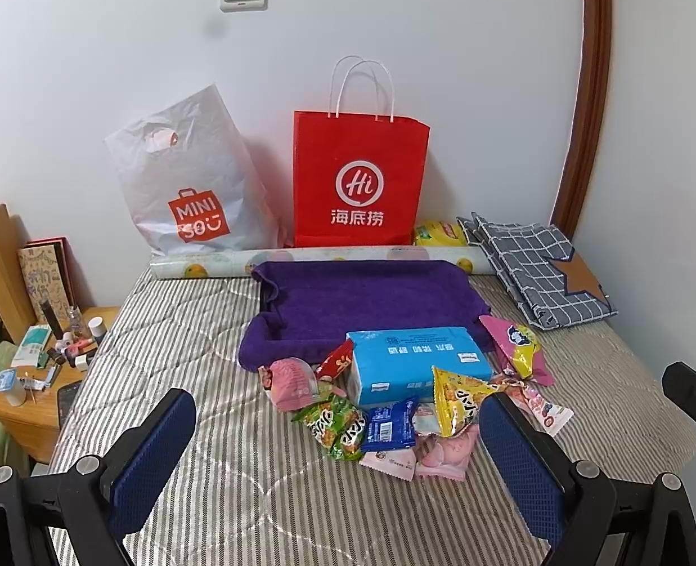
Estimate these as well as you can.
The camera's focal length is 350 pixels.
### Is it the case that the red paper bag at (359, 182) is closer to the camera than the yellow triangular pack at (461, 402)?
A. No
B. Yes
A

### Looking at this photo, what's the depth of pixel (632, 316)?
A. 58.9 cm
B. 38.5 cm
A

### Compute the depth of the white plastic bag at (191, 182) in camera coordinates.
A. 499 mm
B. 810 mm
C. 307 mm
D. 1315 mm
A

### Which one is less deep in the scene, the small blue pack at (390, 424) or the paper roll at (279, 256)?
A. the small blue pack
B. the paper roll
A

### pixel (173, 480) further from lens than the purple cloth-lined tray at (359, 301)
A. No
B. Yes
A

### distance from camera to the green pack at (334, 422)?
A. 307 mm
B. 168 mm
A

